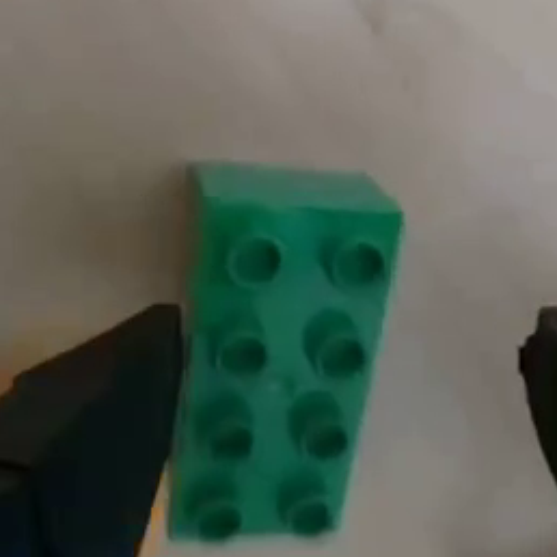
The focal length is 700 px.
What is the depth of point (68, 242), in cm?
11.5
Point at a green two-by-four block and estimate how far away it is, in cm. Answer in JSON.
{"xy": [286, 381], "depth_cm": 10.7}
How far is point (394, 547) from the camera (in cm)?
15.4
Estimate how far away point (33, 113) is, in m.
0.11
